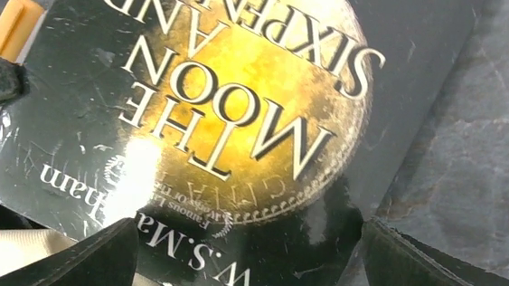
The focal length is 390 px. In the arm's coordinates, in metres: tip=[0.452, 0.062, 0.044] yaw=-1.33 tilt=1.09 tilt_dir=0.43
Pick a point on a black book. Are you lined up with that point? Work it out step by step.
Black book: at (237, 79)
Going straight down, the gripper lands at: (249, 224)
Error right in the picture ~ -0.001 m
Error up in the picture ~ 0.055 m
Picture right, in the arm's axes = (cos(yaw), sin(yaw)) = (cos(-1.33), sin(-1.33)) = (0.238, -0.971)
Picture up, in the arm's axes = (-sin(yaw), cos(yaw)) = (0.971, 0.238)
Move = error right * picture right + error up * picture up = -0.001 * (0.238, -0.971) + 0.055 * (0.971, 0.238) = (0.053, 0.014) m
Goal = tip + move = (0.452, 0.062) + (0.053, 0.014) = (0.505, 0.076) m
Distance to move = sqrt(0.053**2 + 0.014**2) = 0.055 m
Lined up (within 0.02 m)? 0.055 >= 0.02, so no
